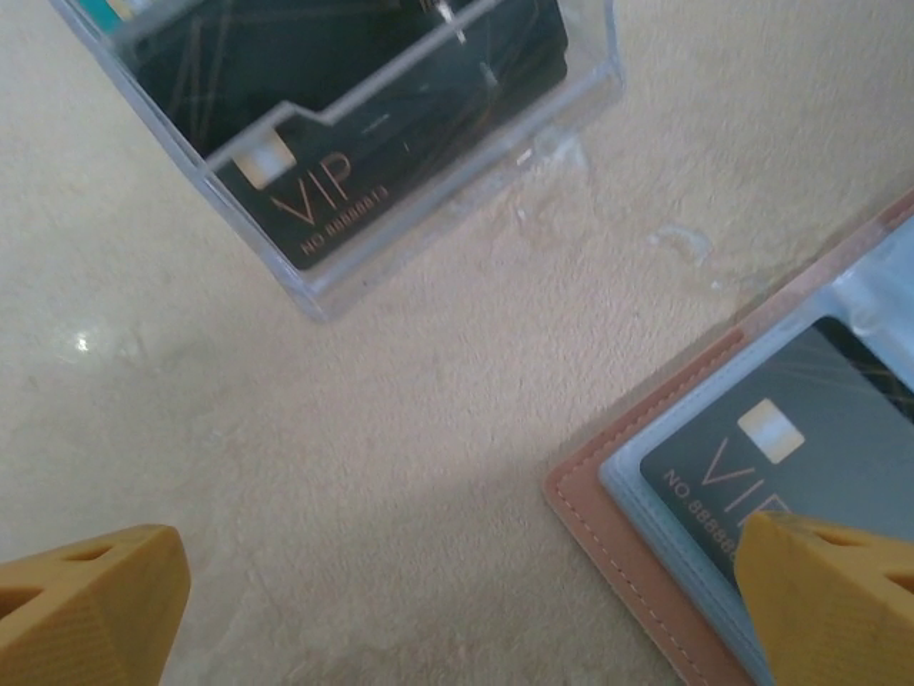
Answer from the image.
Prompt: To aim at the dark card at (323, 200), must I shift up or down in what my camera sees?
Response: up

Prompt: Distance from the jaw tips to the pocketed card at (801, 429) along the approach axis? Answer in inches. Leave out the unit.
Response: 1.0

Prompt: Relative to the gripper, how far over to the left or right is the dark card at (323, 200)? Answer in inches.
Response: 1.2 left

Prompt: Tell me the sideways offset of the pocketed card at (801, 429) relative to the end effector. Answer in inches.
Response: 2.8 right

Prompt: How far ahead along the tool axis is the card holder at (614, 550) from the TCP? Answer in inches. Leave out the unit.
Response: 0.7

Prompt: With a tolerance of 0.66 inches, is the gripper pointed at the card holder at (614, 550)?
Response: no

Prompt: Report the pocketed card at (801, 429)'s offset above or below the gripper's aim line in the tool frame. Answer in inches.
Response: 0.2 up

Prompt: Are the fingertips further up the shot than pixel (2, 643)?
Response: yes

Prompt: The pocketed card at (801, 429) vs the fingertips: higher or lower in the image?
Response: higher

